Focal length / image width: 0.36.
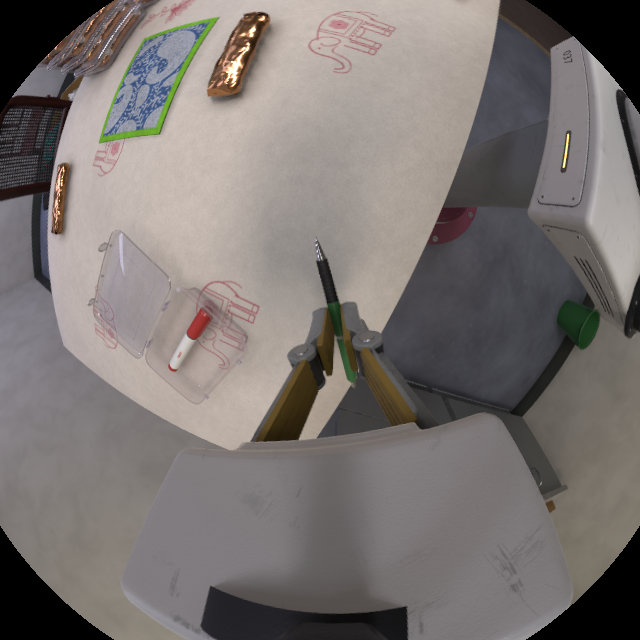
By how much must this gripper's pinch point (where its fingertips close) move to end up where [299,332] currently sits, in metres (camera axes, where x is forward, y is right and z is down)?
(0.097, -0.037, 0.009)

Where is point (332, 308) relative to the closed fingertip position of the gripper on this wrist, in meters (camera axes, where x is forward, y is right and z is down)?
(0.004, -0.004, -0.015)

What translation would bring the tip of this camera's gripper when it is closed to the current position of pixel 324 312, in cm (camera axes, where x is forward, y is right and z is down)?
(0.1, -1.0, -1.1)

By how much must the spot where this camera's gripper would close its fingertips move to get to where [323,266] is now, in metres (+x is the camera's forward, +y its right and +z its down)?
(-0.009, -0.011, -0.045)

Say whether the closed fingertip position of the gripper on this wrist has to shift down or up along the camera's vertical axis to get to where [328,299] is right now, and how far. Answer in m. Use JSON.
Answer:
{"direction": "up", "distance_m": 0.021}

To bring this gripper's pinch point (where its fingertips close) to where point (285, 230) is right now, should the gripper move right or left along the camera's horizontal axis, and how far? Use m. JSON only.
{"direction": "left", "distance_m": 0.048}

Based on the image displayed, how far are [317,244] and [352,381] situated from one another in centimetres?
12.5

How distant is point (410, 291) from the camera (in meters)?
0.995

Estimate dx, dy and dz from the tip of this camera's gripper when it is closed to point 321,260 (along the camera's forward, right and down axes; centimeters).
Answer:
(-1.0, -1.2, -4.9)

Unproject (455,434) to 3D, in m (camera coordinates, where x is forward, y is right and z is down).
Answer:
(0.041, 0.030, 0.026)

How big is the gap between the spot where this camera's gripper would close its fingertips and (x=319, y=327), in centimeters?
2.5

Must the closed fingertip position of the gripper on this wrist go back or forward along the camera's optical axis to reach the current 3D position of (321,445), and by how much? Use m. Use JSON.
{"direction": "back", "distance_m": 0.117}

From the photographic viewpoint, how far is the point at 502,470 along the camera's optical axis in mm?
28

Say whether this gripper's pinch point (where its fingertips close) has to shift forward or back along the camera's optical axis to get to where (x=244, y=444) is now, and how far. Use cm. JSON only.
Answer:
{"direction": "back", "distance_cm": 11.0}

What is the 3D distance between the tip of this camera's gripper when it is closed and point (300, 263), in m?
0.096

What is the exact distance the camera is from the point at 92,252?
238 mm

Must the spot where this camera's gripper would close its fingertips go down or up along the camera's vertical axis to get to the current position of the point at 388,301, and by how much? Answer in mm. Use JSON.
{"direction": "up", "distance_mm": 26}

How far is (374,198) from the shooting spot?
0.200 m
